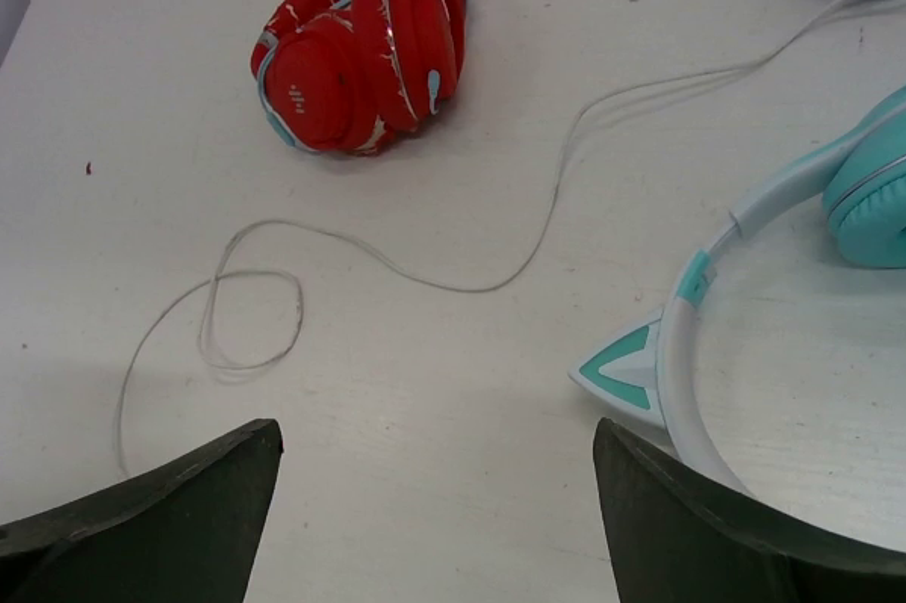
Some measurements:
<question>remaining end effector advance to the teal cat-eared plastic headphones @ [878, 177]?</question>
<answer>0.107 m</answer>
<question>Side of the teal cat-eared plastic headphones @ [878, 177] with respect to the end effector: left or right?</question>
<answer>right</answer>
